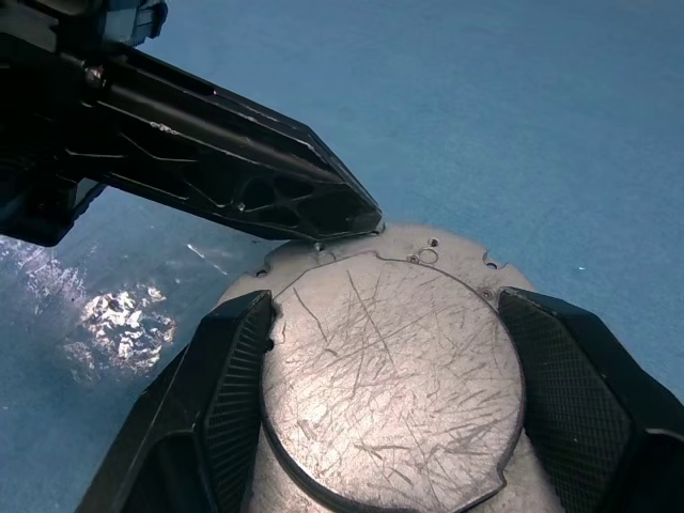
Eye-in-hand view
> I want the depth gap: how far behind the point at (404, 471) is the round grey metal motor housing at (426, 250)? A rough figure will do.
About 0.04 m
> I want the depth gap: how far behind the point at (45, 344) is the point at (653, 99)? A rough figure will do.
About 0.07 m
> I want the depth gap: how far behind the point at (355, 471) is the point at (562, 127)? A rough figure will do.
About 0.13 m
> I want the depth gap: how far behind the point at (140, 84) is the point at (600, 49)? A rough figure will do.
About 0.16 m
